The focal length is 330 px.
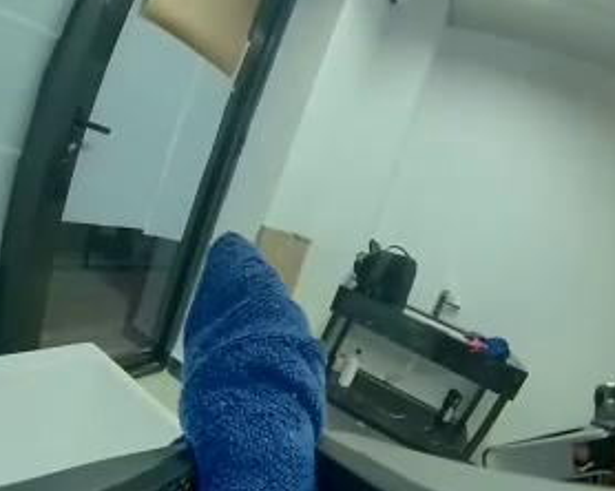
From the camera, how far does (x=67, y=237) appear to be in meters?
1.02

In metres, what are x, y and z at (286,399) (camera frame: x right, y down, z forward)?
(-0.005, 0.042, 0.084)

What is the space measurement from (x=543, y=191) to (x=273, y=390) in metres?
2.27

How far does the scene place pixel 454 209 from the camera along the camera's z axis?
1988mm

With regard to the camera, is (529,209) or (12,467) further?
(529,209)

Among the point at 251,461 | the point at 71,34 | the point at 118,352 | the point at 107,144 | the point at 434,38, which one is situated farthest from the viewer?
the point at 434,38

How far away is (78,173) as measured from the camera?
0.98 m

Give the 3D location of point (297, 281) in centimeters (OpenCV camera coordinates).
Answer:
(-6.0, 23.1, 211.4)

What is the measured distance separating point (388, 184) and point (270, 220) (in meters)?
0.84

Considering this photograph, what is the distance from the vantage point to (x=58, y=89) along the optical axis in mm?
808

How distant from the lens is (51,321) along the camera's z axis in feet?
3.41

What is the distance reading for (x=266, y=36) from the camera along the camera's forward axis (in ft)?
5.09

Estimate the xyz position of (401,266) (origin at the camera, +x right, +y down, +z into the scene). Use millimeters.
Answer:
(467, 99, 1653)

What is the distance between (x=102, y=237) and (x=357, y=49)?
5.413 feet

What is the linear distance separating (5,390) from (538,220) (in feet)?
8.03

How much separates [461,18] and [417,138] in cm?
93.4

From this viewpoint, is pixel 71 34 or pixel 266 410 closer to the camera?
pixel 266 410

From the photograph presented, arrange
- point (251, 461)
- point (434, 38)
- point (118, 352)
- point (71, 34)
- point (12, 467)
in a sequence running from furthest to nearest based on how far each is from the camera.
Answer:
1. point (434, 38)
2. point (118, 352)
3. point (71, 34)
4. point (12, 467)
5. point (251, 461)

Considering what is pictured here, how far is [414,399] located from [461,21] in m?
2.45

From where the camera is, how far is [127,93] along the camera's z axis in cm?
104.4

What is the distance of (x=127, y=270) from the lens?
1.32m

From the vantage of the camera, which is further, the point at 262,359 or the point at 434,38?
the point at 434,38

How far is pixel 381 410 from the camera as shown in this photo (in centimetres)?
159.4
